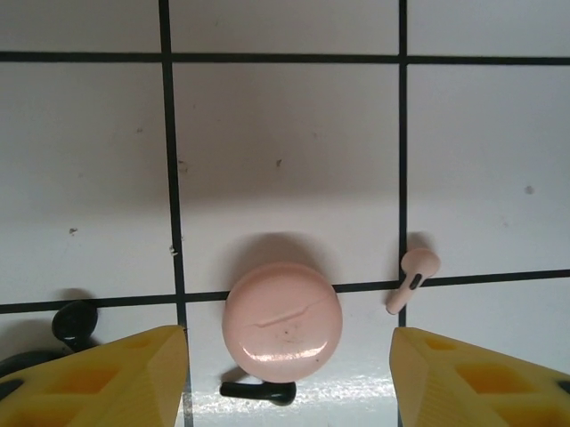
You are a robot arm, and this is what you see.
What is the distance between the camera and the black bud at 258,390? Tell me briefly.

The black bud at 258,390 lies at roughly 0.152 m from the camera.

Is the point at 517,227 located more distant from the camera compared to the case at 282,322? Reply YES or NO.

YES

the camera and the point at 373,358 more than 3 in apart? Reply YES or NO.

YES

